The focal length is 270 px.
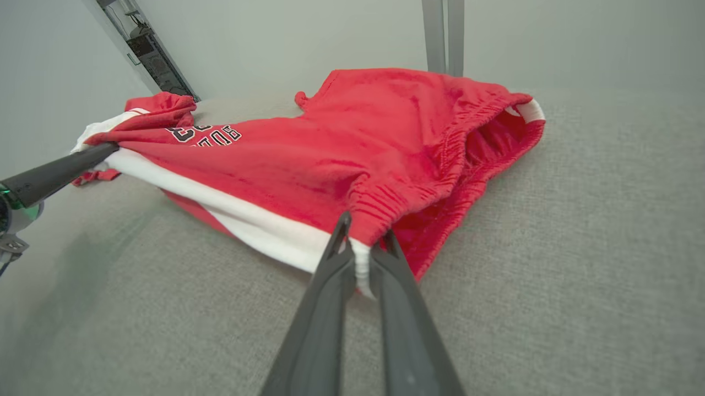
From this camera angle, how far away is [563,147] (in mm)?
201

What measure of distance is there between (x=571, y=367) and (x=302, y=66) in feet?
2.653

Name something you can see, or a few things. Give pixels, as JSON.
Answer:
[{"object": "ribbed waistband", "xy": [364, 245]}, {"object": "garment", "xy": [341, 154]}]

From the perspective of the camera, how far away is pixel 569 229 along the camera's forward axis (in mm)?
154

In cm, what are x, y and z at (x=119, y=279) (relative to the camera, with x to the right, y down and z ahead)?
(-20.1, 7.1, 23.0)

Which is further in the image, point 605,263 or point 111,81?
point 111,81

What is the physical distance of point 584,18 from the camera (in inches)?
16.42

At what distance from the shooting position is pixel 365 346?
139 millimetres

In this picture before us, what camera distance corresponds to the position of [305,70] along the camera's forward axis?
29.76 inches

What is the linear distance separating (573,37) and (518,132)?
1.357ft

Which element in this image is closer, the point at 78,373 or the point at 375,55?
the point at 78,373

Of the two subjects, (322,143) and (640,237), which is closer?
(640,237)

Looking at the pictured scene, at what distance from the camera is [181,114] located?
0.420 m

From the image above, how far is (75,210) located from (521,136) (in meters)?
0.521

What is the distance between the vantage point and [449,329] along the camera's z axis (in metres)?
0.134

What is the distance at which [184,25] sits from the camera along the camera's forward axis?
33.42 inches

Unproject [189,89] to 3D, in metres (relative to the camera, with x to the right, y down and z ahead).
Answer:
(-0.656, -0.438, 1.088)

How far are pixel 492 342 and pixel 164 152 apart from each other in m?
0.259
